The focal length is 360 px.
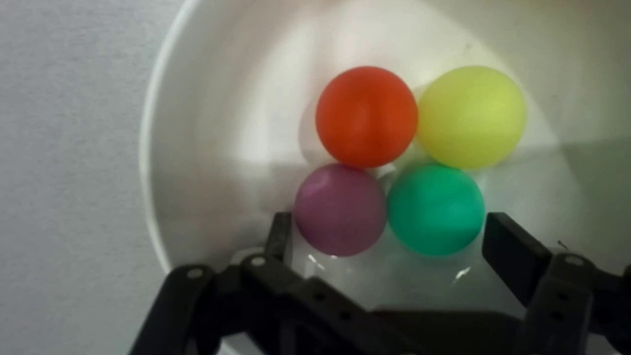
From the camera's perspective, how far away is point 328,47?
0.148 metres

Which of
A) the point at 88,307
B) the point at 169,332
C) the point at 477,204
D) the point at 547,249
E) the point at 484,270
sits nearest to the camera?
the point at 169,332

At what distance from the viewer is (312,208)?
0.500 feet

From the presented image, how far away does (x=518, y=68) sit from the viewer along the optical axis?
147mm

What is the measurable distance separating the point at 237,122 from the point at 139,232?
0.318 ft

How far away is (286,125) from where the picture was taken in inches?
6.20

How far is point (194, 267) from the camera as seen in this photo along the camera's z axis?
0.110m

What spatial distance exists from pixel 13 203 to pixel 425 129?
0.211 meters

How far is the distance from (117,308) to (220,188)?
0.126 metres

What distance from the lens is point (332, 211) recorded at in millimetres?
149

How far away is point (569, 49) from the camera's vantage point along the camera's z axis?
0.132 metres

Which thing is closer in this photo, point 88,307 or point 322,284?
point 322,284

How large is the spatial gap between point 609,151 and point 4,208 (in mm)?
283

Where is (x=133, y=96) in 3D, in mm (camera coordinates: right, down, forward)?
(-86, -38, 172)

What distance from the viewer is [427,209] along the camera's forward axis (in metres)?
0.150

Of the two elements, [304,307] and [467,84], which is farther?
[467,84]

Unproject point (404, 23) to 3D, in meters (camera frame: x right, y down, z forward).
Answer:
(0.035, -0.061, 0.145)
